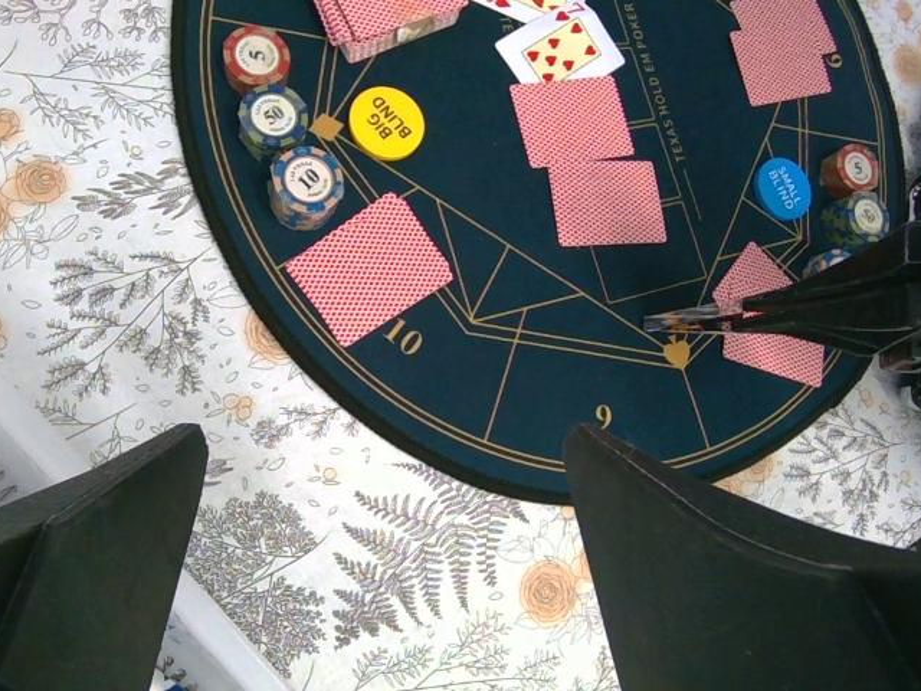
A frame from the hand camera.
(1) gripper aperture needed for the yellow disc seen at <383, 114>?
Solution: 5.1 centimeters.
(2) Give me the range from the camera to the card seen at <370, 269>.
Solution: 39.1 centimeters.
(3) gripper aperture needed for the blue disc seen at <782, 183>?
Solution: 5.0 centimeters.
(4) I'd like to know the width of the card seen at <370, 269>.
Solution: 8.8 centimeters.
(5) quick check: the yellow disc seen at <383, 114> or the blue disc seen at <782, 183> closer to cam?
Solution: The yellow disc.
